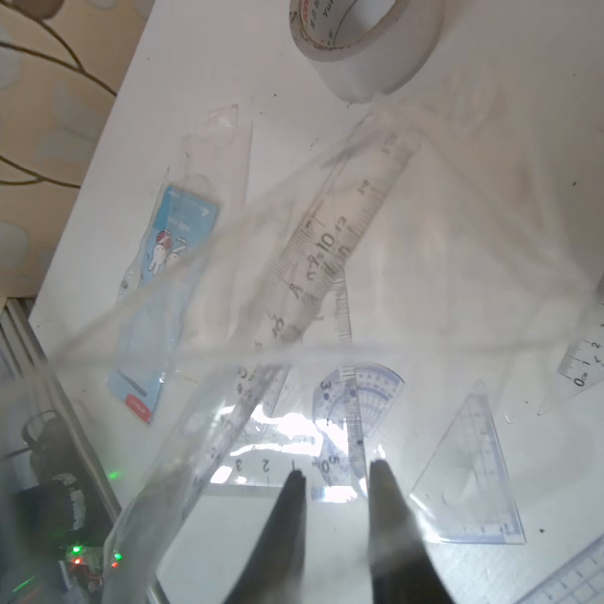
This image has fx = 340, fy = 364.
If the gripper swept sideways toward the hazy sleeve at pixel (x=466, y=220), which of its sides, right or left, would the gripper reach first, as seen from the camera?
left
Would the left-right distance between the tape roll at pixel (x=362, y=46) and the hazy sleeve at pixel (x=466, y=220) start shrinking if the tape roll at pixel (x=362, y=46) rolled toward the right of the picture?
yes
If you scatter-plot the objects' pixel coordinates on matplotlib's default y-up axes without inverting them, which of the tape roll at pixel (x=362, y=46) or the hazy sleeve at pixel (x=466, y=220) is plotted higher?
the hazy sleeve
